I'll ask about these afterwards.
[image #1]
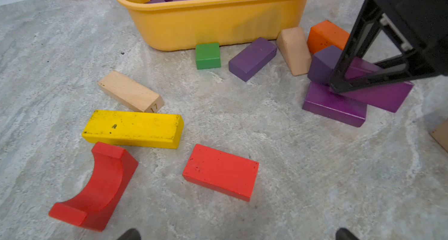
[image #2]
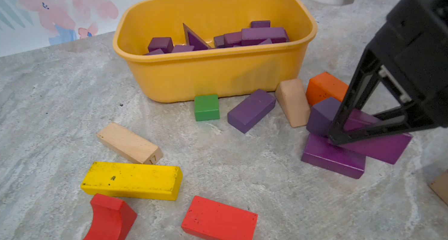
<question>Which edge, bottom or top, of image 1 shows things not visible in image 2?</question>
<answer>bottom</answer>
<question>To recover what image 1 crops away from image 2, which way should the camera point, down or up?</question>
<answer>up</answer>
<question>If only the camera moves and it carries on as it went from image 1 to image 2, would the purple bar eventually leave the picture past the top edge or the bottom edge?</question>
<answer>the bottom edge</answer>
